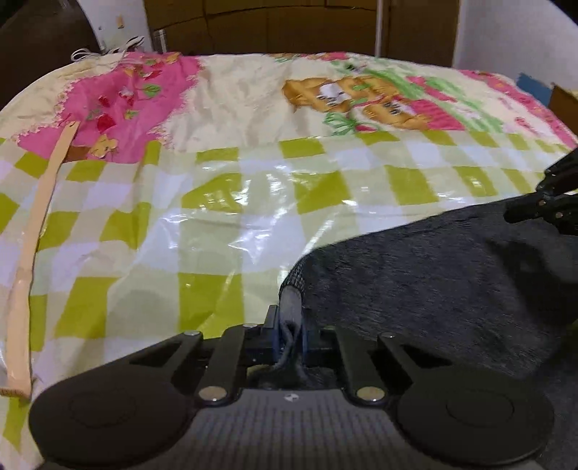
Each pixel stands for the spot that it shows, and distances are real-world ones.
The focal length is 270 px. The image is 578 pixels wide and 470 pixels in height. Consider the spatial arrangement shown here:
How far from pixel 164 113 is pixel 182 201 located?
30.4 centimetres

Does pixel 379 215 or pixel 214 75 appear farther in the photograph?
pixel 214 75

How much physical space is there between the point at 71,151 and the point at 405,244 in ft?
1.565

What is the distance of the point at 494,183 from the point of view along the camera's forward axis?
0.924 ft

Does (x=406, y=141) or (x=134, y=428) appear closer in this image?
(x=134, y=428)

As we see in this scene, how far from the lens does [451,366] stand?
65 millimetres

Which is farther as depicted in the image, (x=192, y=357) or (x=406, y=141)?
(x=406, y=141)

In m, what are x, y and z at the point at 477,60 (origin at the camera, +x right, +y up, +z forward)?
(1.969, 2.015, 1.753)

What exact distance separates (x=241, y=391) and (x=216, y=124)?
0.414 metres

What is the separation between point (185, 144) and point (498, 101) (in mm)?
821

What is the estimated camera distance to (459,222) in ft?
0.776

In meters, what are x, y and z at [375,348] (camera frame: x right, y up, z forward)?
(0.031, -0.033, 0.088)

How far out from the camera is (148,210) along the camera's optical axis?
9.54 inches

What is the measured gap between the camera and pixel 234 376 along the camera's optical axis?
0.223 feet

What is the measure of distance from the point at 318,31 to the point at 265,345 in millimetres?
2136

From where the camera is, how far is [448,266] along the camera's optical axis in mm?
203

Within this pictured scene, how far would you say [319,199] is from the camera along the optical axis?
0.261 meters

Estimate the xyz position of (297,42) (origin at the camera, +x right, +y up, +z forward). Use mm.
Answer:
(63, 1523, 1518)

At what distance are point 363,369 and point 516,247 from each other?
0.255 metres

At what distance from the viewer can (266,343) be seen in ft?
0.334

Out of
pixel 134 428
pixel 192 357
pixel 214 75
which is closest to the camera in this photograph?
pixel 134 428

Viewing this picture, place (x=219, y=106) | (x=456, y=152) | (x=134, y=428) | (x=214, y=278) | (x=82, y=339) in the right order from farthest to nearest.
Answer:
(x=219, y=106), (x=456, y=152), (x=214, y=278), (x=82, y=339), (x=134, y=428)

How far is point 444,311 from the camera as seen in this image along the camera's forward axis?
0.178m
